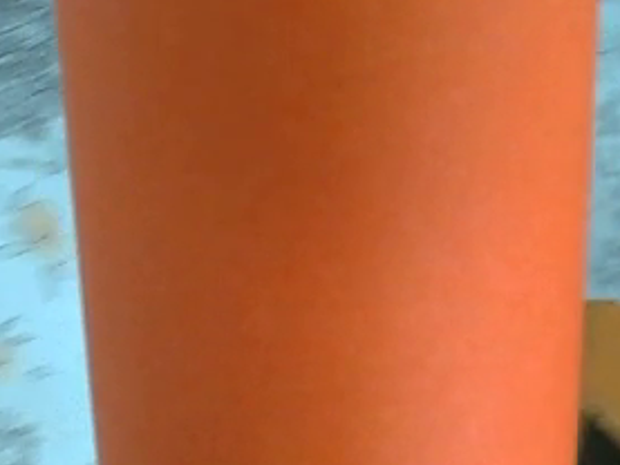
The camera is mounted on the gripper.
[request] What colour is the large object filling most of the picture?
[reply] Orange
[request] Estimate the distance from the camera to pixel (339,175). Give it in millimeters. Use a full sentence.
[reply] The depth at pixel (339,175) is 42 mm.
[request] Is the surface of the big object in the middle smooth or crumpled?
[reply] It looks smooth, with no creases.
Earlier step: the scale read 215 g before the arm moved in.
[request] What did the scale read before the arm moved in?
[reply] The scale read 215 g.
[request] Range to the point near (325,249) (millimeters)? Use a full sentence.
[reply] The distance from the camera to the point near (325,249) is 42 mm.
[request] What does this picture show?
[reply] A close-up of a smooth orange object that narrows towards the bottom of the picture, in front of a blurry pale blue and grey background.
